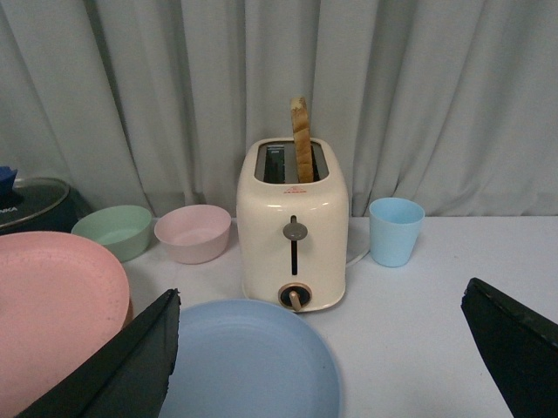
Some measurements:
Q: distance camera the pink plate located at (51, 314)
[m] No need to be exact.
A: 0.39
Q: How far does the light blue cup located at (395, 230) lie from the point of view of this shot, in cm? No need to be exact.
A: 47
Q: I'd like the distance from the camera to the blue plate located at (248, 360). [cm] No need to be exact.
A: 37
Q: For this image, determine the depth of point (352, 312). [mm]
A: 437
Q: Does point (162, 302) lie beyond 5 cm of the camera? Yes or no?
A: Yes.
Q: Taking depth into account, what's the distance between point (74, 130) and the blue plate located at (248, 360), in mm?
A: 430
